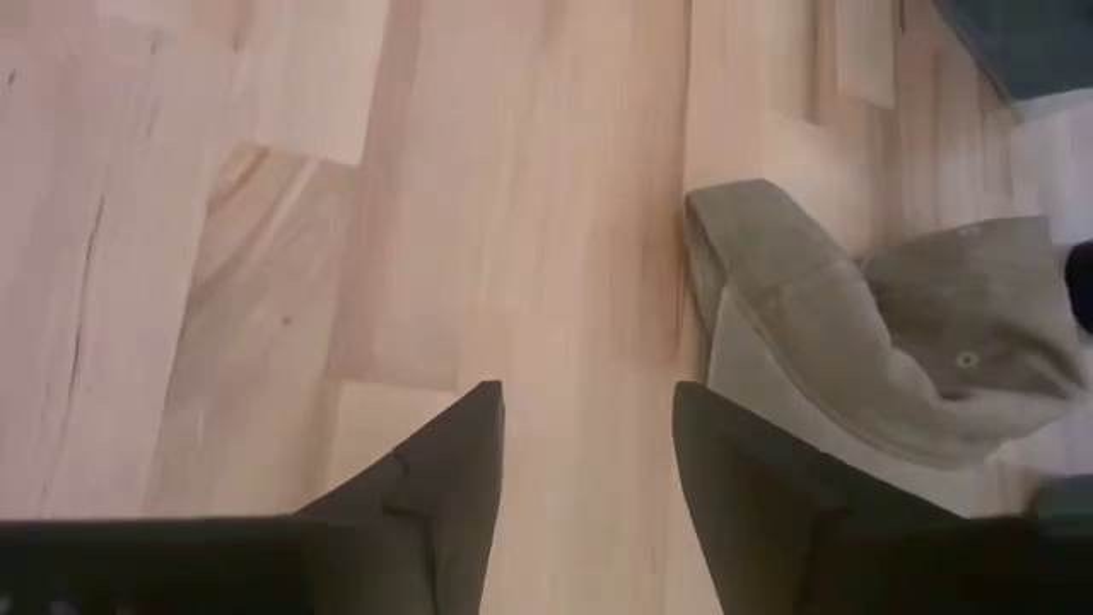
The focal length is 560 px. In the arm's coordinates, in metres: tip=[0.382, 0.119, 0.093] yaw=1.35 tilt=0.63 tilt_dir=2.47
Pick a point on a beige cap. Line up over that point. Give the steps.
Beige cap: pixel (888, 342)
Going straight down, the gripper lands at: (490, 413)
Offset right in the picture ~ 0.127 m
Offset up in the picture ~ 0.023 m
Picture right, in the arm's axes = (cos(yaw), sin(yaw)) = (cos(1.35), sin(1.35)) = (0.219, 0.976)
Picture up, in the arm's axes = (-sin(yaw), cos(yaw)) = (-0.976, 0.219)
Move = offset right * picture right + offset up * picture up = 0.127 * (0.219, 0.976) + 0.023 * (-0.976, 0.219) = (0.005, 0.129) m
Goal = tip + move = (0.382, 0.119) + (0.005, 0.129) = (0.387, 0.248) m
Length of the move = sqrt(0.005**2 + 0.129**2) = 0.129 m
Lined up before moving (within 0.02 m)? 0.129 >= 0.02, so no
